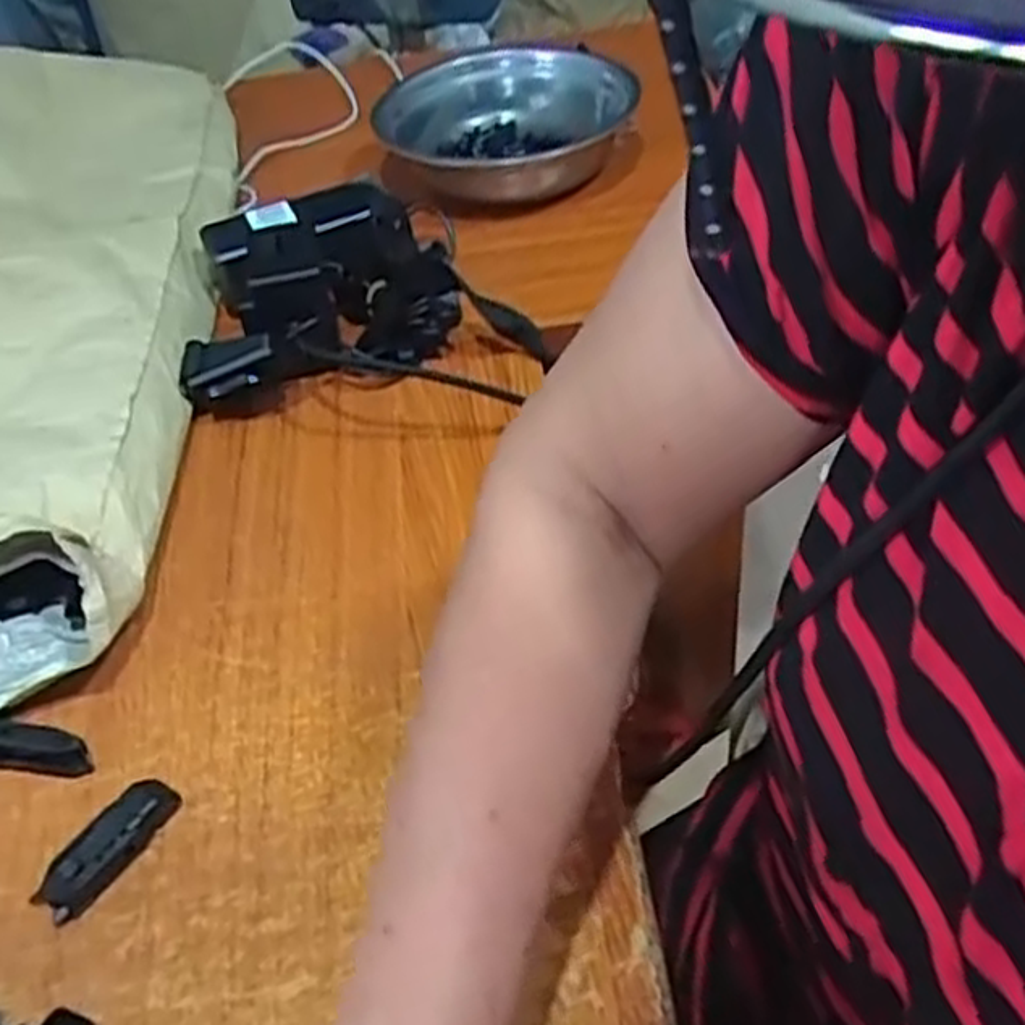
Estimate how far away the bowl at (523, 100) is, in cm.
86.8
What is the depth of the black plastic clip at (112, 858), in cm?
46.5
